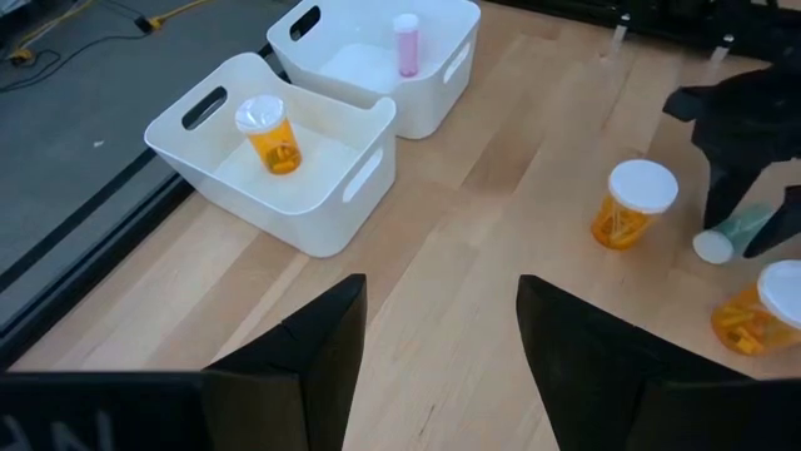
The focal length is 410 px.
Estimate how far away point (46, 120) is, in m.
2.00
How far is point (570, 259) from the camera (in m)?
0.34
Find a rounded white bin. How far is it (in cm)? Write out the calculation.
Location: (202, 137)
Edges: (190, 90), (383, 195)
Apparent size = sqrt((383 - 190)**2 + (195 - 90)**2) = 220 px
Physical size ~ 21.0 cm
Distance = focal length * physical size / apparent size = 410 * 21.0 / 220 = 39.1 cm
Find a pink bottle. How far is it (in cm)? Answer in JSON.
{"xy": [407, 23], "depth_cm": 43.7}
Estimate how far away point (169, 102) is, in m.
1.99
